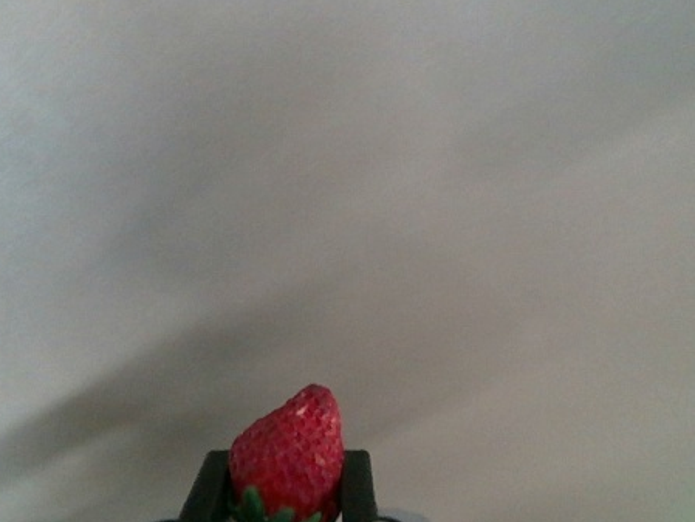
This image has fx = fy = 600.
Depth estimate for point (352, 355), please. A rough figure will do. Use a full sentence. The distance between the lens and point (352, 355) is 32 centimeters.
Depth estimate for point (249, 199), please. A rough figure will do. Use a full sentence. The distance between the lens and point (249, 199) is 27 centimeters.
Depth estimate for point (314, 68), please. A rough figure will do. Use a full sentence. The distance between the lens and point (314, 68) is 24 centimeters.
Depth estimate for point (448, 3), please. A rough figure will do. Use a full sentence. The distance between the lens and point (448, 3) is 23 centimeters.
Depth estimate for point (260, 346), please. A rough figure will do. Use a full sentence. The distance between the lens and point (260, 346) is 31 centimeters.
